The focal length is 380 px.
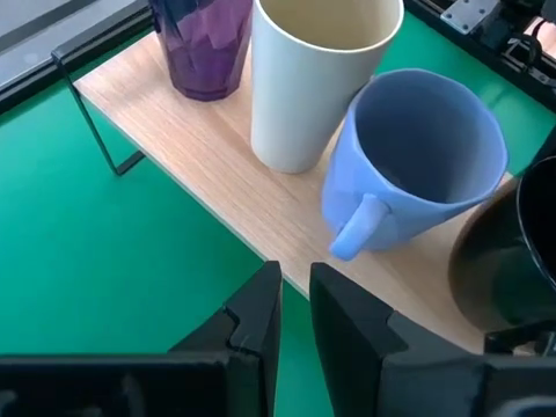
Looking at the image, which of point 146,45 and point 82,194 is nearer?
point 146,45

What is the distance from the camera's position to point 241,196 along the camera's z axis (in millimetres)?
282

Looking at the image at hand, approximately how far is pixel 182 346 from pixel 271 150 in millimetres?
224

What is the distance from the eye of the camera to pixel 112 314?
1.223ft

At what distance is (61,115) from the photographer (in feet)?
1.501

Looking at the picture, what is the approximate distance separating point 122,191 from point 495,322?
0.381m

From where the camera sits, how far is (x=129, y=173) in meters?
0.439

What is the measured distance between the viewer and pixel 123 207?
42.1 centimetres

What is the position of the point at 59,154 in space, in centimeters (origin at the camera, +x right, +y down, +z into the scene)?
(-26.1, -6.4, 43.6)

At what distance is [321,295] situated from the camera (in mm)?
92

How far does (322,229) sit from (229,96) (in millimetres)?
138

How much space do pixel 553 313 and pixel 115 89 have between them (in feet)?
1.069

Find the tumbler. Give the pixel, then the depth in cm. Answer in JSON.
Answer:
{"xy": [202, 46], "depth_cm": 26.3}

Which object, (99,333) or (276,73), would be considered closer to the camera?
(276,73)

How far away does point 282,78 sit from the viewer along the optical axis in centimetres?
20.0

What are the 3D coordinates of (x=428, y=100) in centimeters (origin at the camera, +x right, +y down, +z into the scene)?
(9.1, -6.6, 23.1)

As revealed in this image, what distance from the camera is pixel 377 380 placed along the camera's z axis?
0.061 meters

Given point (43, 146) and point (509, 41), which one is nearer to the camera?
point (43, 146)
